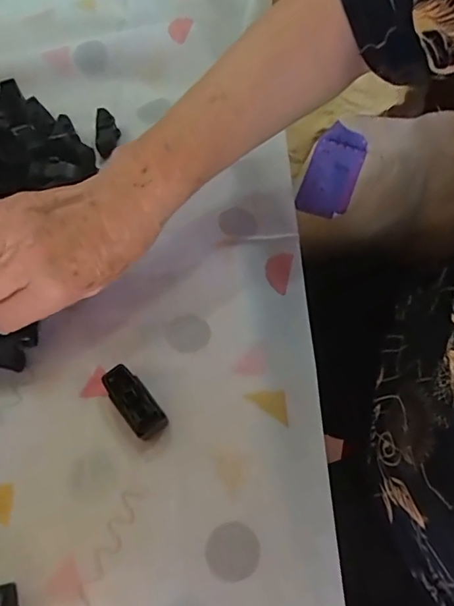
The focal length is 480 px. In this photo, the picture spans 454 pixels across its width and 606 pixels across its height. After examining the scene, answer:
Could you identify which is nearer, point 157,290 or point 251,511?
point 251,511

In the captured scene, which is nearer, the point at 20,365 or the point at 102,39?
the point at 20,365

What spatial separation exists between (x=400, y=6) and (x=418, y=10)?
0.016 m

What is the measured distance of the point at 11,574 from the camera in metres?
0.294

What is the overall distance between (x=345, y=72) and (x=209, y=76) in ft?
0.327

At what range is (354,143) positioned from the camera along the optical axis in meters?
0.426

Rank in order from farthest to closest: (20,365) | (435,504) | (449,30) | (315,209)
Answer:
(315,209), (20,365), (435,504), (449,30)

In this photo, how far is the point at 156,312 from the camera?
0.362 meters

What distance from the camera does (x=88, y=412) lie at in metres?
0.332

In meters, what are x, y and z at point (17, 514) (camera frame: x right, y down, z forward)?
(-0.134, 0.135, 0.309)

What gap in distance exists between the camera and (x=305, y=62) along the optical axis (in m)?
0.326

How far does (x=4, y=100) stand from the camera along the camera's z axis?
0.463m

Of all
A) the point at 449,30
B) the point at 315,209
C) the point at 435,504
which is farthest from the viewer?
the point at 315,209

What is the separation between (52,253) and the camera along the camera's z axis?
11.88 inches

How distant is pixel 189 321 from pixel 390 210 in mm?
235

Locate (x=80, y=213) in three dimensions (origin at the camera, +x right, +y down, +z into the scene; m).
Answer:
(-0.093, -0.057, 0.309)

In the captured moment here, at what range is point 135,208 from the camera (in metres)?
0.314

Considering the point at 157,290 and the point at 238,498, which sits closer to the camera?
the point at 238,498

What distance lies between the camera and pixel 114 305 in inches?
14.28

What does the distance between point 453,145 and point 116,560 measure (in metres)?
0.392

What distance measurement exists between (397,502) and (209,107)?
0.300 m

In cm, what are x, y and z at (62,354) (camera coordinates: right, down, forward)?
(-12.0, 3.8, 35.3)

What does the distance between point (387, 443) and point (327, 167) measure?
0.247 m
